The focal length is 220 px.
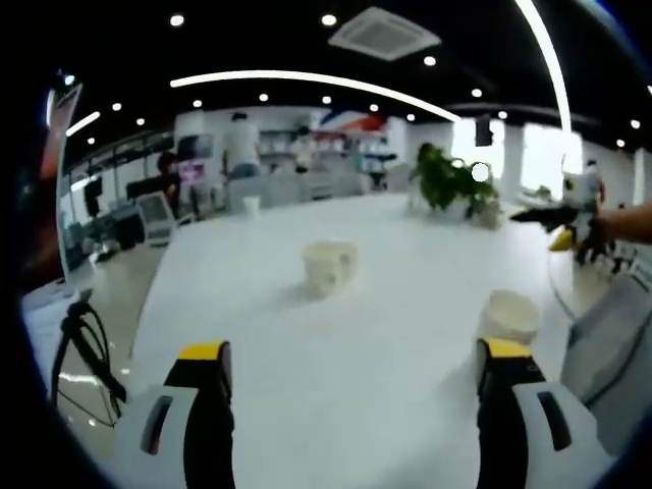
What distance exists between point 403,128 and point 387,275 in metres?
6.76

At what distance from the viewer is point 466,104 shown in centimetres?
351.9

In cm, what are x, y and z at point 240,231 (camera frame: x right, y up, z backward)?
(-37.7, 6.5, -70.7)

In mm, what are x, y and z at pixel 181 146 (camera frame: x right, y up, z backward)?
(-2087, 1313, -1909)

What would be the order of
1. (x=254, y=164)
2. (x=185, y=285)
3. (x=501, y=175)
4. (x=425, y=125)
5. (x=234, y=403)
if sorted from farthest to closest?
(x=425, y=125)
(x=501, y=175)
(x=254, y=164)
(x=185, y=285)
(x=234, y=403)

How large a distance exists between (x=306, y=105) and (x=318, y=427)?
5675 mm

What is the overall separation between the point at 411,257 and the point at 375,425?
0.42 metres

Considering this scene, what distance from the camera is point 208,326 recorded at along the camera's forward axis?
283mm

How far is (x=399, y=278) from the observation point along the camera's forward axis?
0.43m

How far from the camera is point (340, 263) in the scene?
0.38 meters

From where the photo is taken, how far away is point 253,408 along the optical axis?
17.3 cm

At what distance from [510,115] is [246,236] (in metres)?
5.88

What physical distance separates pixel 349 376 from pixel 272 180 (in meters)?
1.04

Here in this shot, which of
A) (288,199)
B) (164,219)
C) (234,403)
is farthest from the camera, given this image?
(164,219)

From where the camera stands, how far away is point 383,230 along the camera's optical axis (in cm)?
71.2

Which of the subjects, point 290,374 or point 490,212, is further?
point 490,212

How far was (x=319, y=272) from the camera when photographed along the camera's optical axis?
356mm

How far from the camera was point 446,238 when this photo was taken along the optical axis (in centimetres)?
65.1

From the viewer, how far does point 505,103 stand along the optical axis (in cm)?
273.1

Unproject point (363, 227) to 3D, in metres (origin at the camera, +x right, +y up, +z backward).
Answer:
(0.056, 0.077, -0.739)

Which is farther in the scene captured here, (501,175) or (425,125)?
(425,125)

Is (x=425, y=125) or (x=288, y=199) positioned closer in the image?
(x=288, y=199)

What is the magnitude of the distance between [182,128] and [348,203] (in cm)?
473.0
